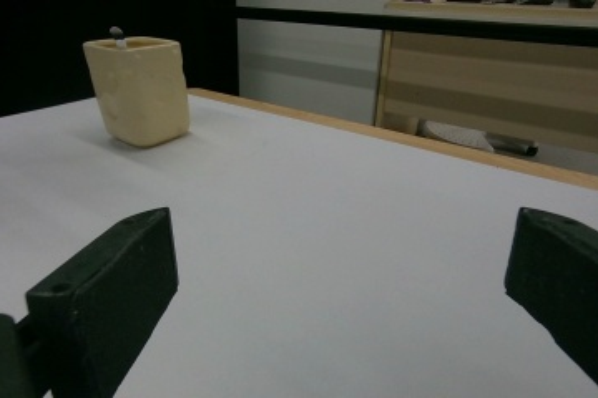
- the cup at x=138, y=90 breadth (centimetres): 10
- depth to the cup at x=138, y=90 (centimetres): 38
